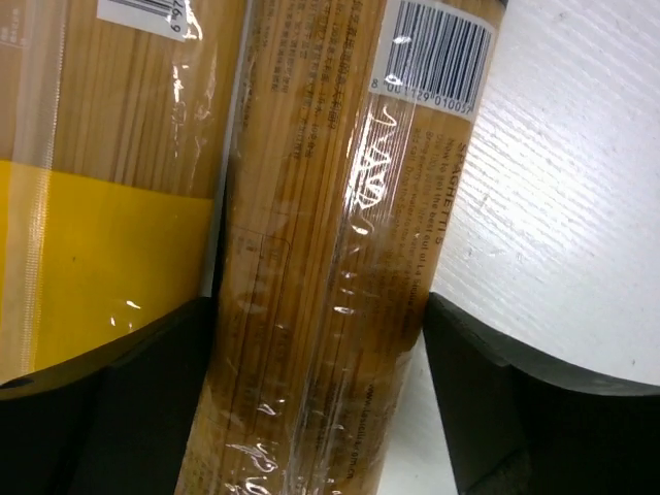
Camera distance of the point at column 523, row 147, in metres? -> 0.141m
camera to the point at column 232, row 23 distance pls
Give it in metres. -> 0.121m
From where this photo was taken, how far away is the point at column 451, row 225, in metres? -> 0.147m
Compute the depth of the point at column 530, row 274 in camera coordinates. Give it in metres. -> 0.148m
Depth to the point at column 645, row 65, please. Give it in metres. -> 0.136m
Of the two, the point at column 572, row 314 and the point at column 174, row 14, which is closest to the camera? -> the point at column 174, row 14
